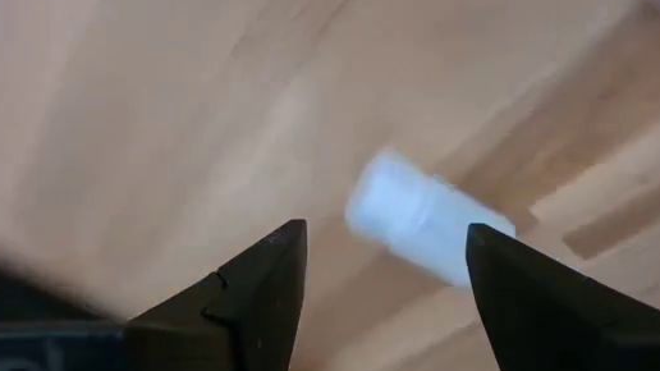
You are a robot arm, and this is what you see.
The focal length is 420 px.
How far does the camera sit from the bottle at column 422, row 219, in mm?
184 millimeters, roughly.
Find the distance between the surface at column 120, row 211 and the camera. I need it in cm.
23.0 centimeters from the camera.
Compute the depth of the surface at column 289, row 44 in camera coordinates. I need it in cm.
About 16.3 centimeters from the camera.
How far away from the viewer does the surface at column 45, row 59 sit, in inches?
7.2 inches, roughly.
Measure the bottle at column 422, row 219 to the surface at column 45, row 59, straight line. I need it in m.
They're about 0.179 meters apart.
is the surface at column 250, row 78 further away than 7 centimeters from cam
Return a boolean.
True
